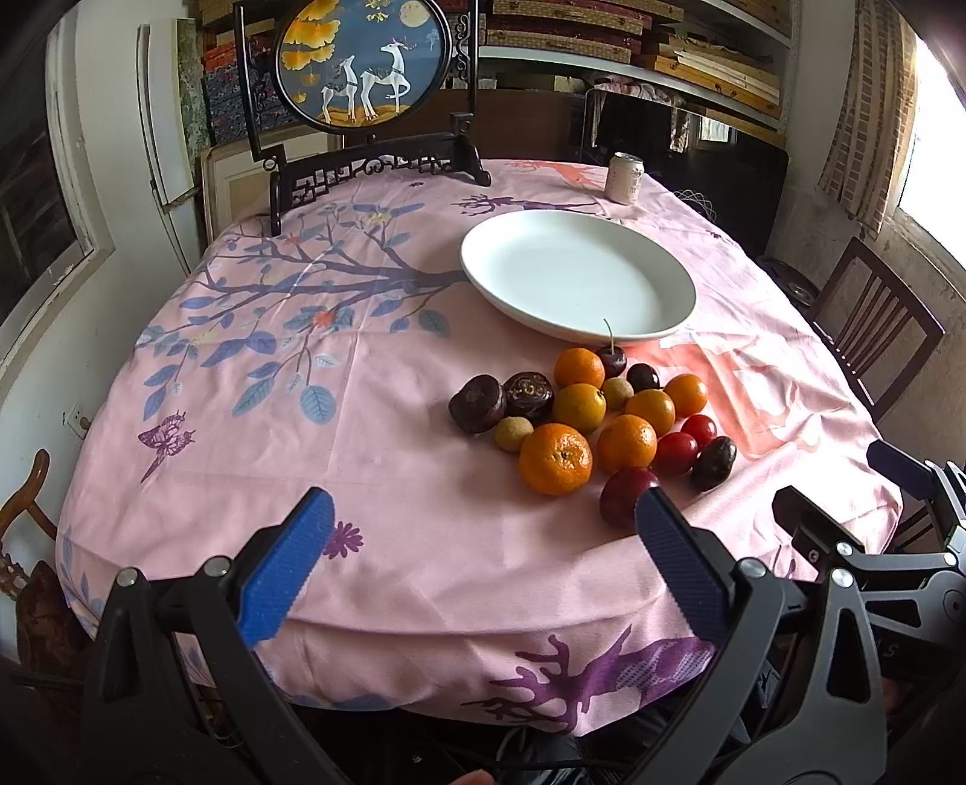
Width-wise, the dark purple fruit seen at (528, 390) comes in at 3.3 centimeters.
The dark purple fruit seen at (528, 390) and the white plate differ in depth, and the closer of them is the dark purple fruit.
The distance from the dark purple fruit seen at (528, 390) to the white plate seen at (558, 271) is 19.2 centimeters.
